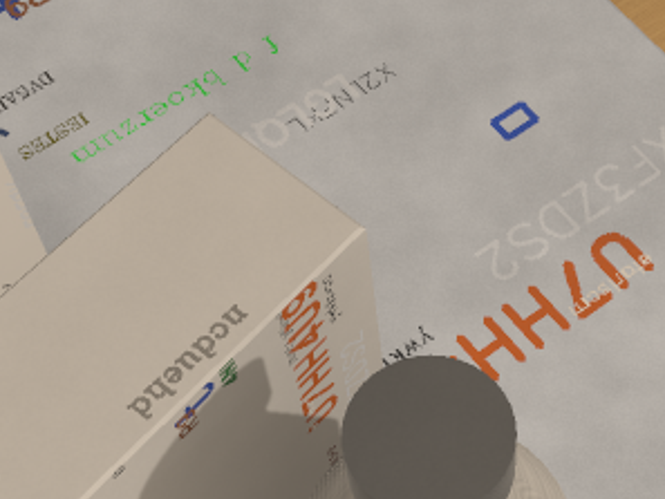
closer one (the spot at pixel (565, 385), the spot at pixel (124, 287)): The spot at pixel (124, 287)
measured distance the spot at pixel (341, 318) to the spot at pixel (135, 479): 54 mm
the spot at pixel (341, 318) vs the spot at pixel (509, 419) depth delta: 48 mm
real distance the spot at pixel (25, 157) to the spot at pixel (509, 419): 293 mm
the spot at pixel (444, 457) → the spot at pixel (565, 385) length: 210 mm
depth reading for the spot at pixel (444, 457): 278 mm
the spot at pixel (135, 479) distance to camera: 299 mm
